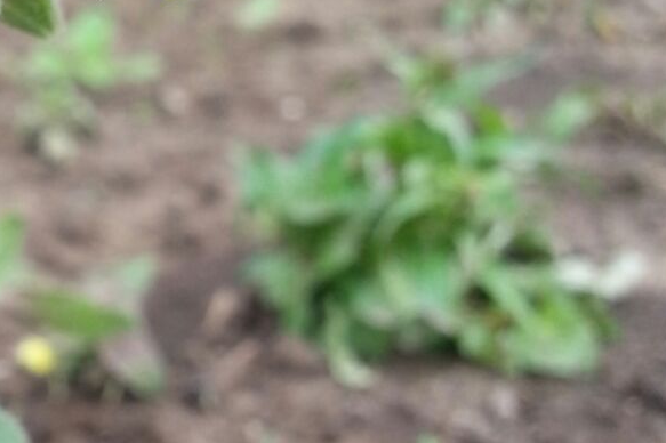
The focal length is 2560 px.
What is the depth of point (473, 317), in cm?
79.6
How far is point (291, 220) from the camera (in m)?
0.82
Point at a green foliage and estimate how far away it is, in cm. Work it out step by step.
Pixel: (425, 238)
Endpoints: (242, 186), (604, 304)
Span in pixels = sqrt((604 - 242)**2 + (304 - 186)**2) = 381 px
Physical span ~ 12.0 cm
Depth = focal length * physical span / span in pixels = 2560 * 12.0 / 381 = 80.6 cm
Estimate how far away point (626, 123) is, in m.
0.91
